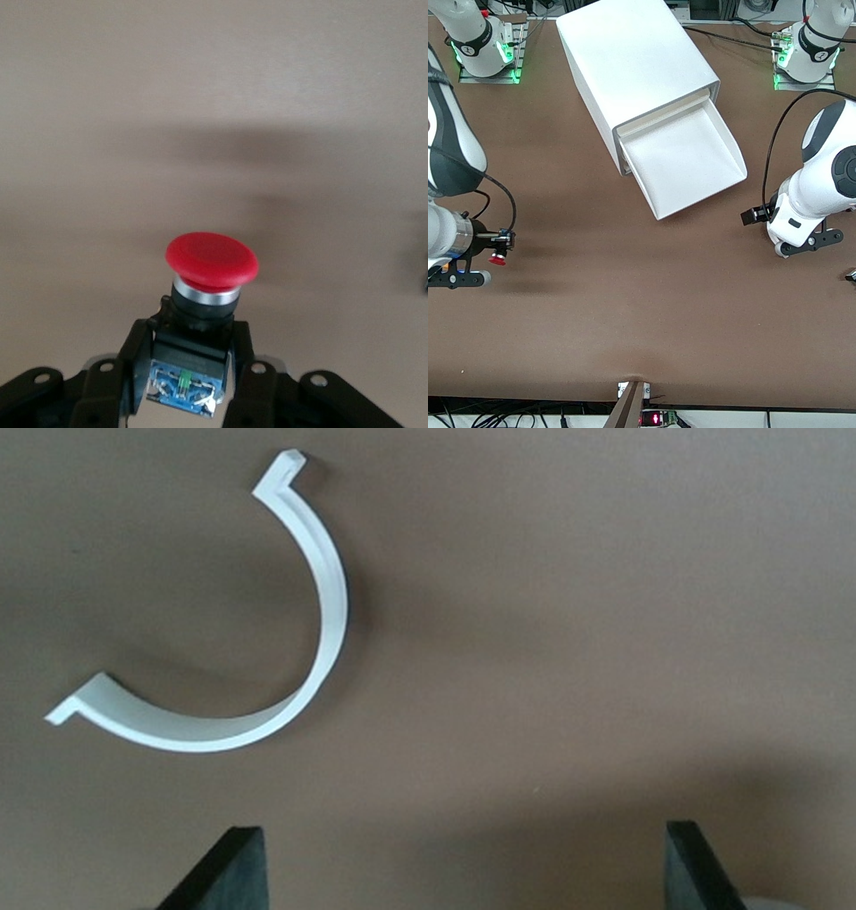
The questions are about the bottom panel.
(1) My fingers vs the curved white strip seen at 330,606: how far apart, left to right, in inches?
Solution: Left 3.2 in
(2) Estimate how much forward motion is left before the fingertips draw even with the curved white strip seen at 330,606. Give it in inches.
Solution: 7.0 in
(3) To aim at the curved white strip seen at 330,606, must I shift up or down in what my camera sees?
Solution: Up
